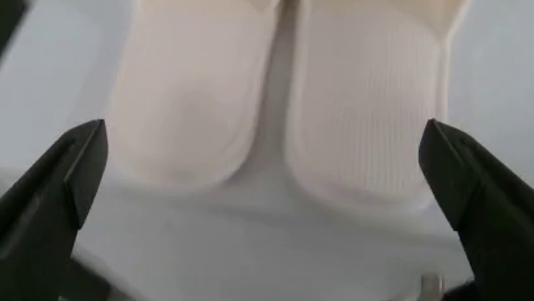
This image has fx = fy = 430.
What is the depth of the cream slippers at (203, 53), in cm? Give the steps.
Physical size ≈ 7.9 cm
Edges: (126, 43), (266, 62)
Size in pixels = sqrt((266 - 126)^2 + (62 - 43)^2) = 141 px
Depth = focal length * physical size / size in pixels = 430 * 7.9 / 141 = 24.1 cm
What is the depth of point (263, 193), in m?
0.21
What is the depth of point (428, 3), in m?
0.24
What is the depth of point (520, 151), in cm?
21.8
